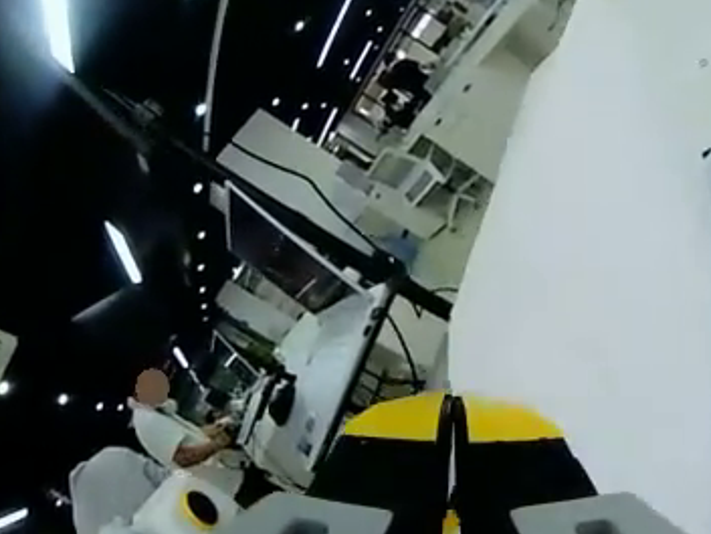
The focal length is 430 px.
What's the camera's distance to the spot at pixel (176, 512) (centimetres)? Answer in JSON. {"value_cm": 18.3}
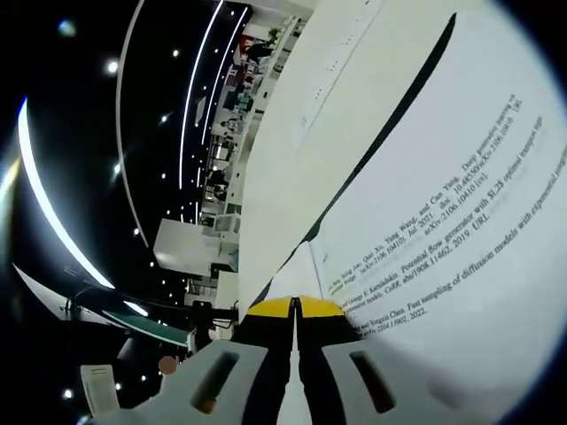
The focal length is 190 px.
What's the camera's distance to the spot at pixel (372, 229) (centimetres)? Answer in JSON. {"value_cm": 8.3}
